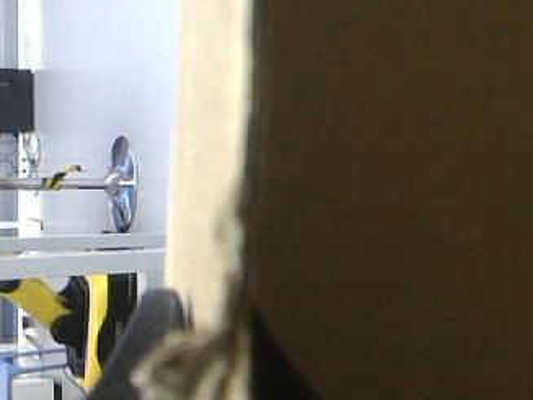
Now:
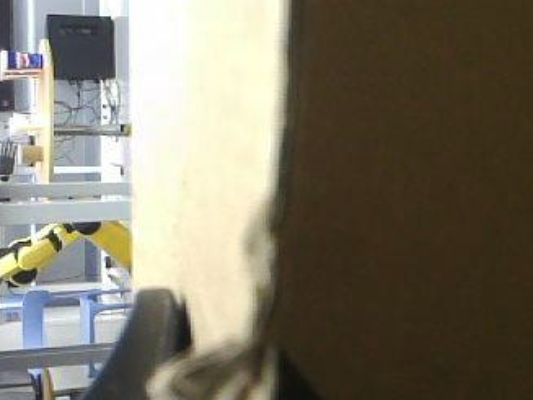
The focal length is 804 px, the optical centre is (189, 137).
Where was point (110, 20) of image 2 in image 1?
[29, 73]
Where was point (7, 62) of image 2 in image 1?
out of view
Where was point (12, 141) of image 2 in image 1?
out of view
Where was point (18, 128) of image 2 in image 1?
out of view
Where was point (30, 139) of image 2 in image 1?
out of view
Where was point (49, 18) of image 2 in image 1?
out of view
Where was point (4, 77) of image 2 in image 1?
out of view
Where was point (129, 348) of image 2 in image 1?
on the gripper
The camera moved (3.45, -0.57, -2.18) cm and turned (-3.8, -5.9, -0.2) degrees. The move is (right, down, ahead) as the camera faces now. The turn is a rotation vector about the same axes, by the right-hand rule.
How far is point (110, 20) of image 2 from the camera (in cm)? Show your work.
Same point in image 1: (29, 73)
Lens distortion: small
Without the rotation = (29, 73) rotated by (3.8, 5.9, 0.2) degrees = (113, 20)
Disparity in x = 113 - 110 = 3 px, too small to triangulate
Depth ≈ 582.0 cm
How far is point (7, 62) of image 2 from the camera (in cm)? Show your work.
Same point in image 1: out of view, so can't triangulate
Depth ≈ 559.8 cm
